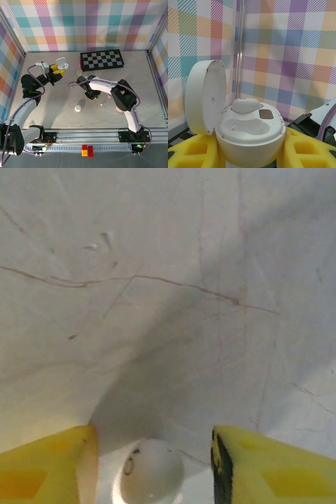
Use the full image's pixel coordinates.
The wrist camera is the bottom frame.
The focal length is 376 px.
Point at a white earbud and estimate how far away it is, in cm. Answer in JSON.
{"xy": [149, 484], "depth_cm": 8.8}
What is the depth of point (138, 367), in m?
0.09
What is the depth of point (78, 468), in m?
0.07
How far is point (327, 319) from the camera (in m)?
0.10
